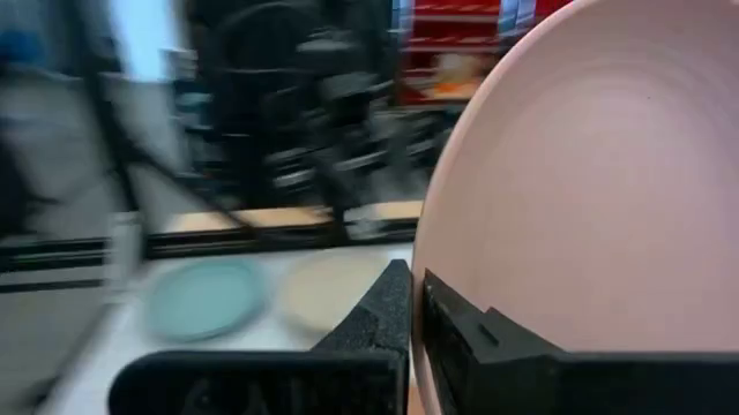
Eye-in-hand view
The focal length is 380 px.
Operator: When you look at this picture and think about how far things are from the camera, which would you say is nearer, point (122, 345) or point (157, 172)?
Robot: It looks like point (122, 345) is nearer.
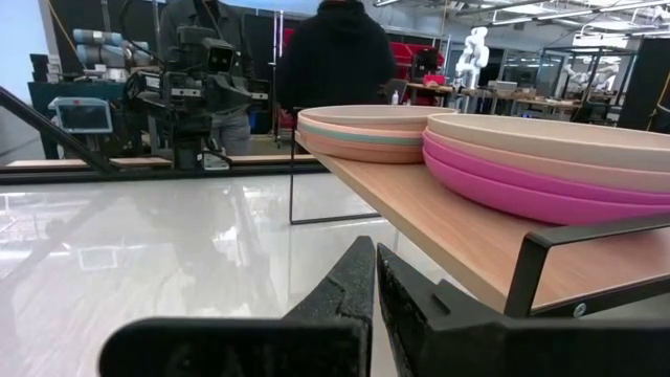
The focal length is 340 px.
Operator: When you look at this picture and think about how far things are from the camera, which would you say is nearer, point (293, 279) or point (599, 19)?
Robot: It looks like point (293, 279) is nearer.
